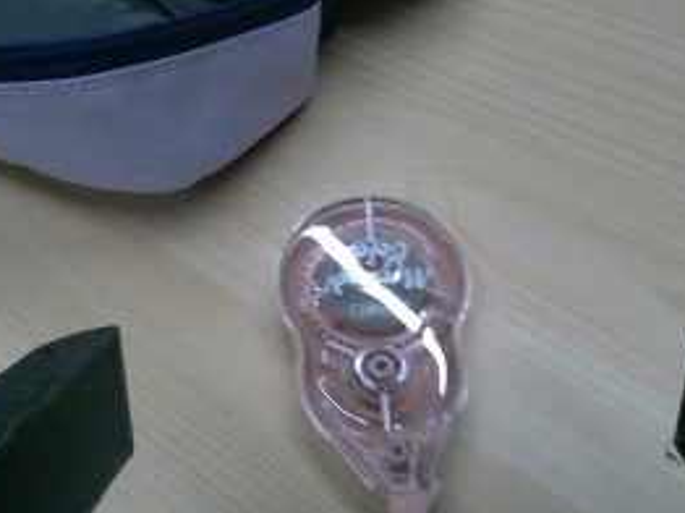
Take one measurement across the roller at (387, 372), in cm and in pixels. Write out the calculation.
Real size: about 4.1 cm
Endpoints: (301, 392), (462, 356)
Size in pixels = sqrt((462 - 301)^2 + (392 - 356)^2) = 165 px
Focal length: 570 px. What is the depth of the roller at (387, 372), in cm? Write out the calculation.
Distance from the camera = focal length * real size / size in pixels = 570 * 4.1 / 165 = 14.2 cm
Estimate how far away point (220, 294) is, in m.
0.16
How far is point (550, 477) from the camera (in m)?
0.13
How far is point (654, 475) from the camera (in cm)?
13.4
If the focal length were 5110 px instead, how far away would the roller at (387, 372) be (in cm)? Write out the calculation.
Distance from the camera = focal length * real size / size in pixels = 5110 * 4.1 / 165 = 127.0 cm
